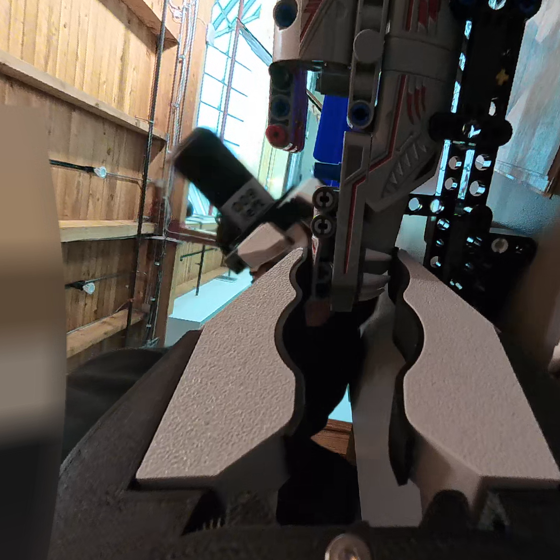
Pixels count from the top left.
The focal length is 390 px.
Depth comparison of the lego model near (x=387, y=48) and the point at (x=3, y=76): the farther is the point at (x=3, y=76).
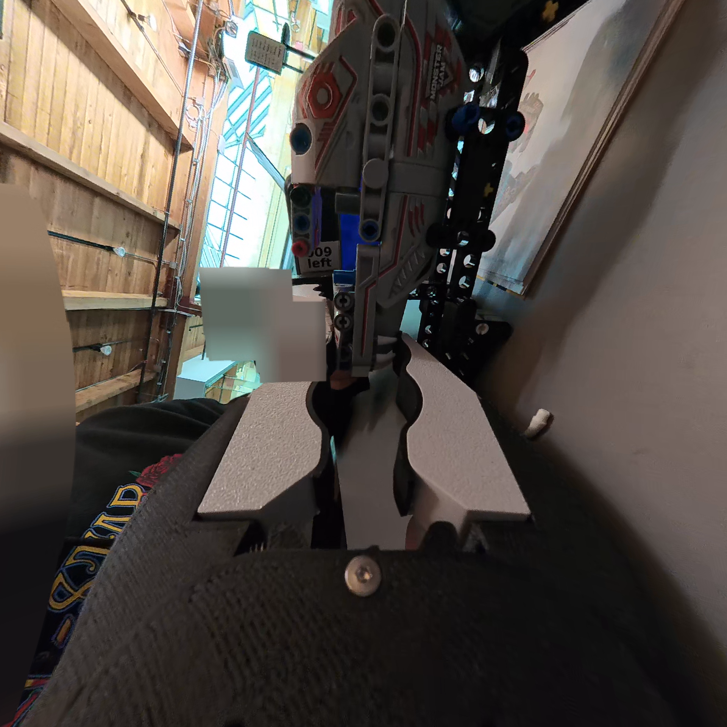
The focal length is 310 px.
Depth comparison of the point at (x=711, y=409) and the point at (x=357, y=14): the farther is the point at (x=357, y=14).
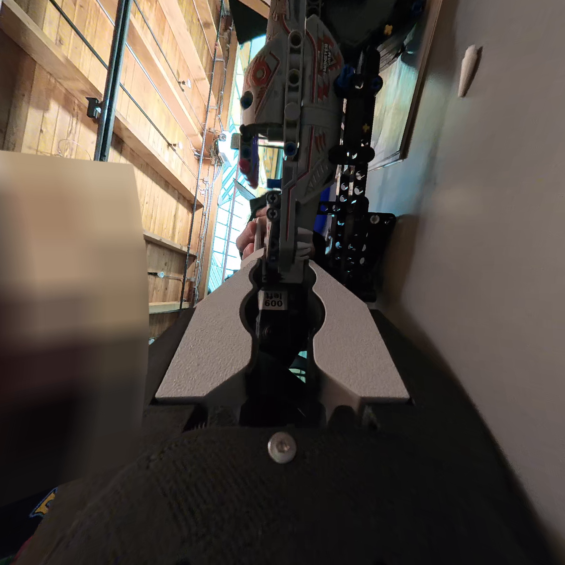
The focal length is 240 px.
Depth comparison of the assembly near (x=293, y=101) and the flat printed box near (x=394, y=106): the farther is the flat printed box.
